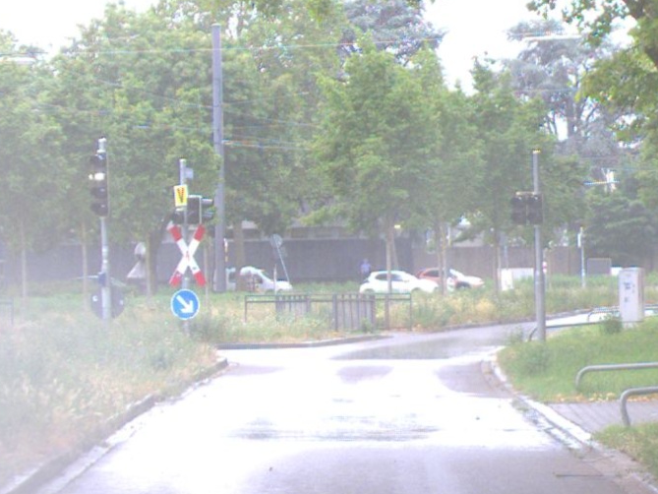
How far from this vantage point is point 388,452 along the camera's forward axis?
27.9 m

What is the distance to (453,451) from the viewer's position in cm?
2784

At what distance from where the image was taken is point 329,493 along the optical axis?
895 inches

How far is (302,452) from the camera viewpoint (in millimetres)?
27391

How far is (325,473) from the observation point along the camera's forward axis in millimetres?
25019

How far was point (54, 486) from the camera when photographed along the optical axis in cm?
2265

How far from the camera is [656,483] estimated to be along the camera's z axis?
78.7 feet
